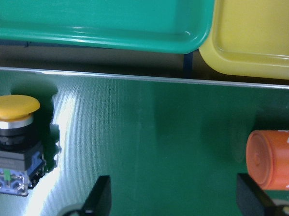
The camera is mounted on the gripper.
How far are the tips of the gripper jaws from the orange cylinder at 280,160? Use a full sentence.
Answer:
From the fingertips, the distance to the orange cylinder at 280,160 comes to 0.082 metres.
State the distance between the gripper fingertips and the yellow button at 17,134. Use a full sentence.
Answer:
The yellow button at 17,134 lies roughly 0.125 metres from the fingertips.
